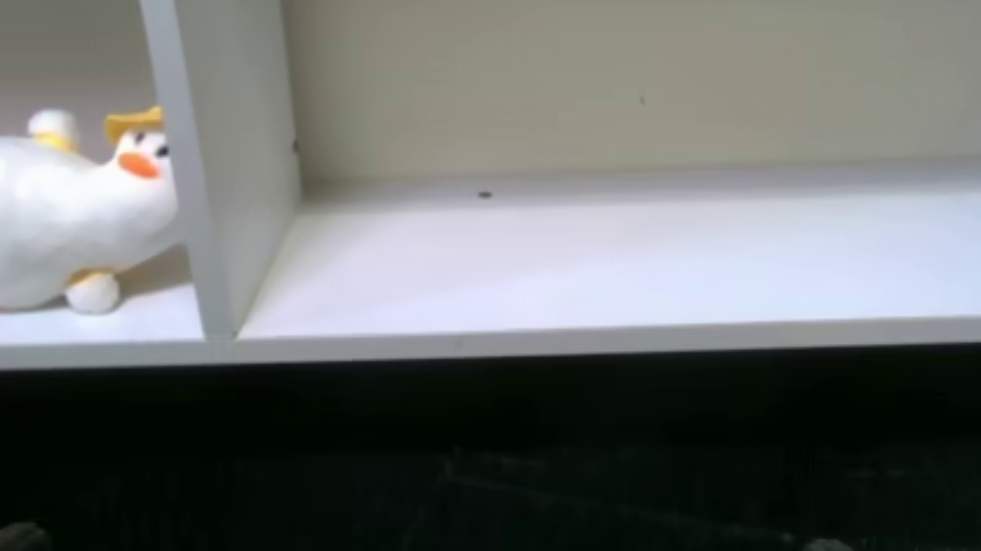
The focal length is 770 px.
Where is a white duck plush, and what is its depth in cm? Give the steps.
Pixel: (48, 219)
Endpoints: (0, 138), (5, 307)
Apparent size = sqrt((5 - 0)^2 + (307 - 138)^2) = 169 px
Actual size ≈ 7.4 cm
Depth = focal length * actual size / apparent size = 770 * 7.4 / 169 = 33.7 cm
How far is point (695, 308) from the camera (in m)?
0.32
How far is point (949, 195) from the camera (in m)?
0.40
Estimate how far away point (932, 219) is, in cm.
38.1
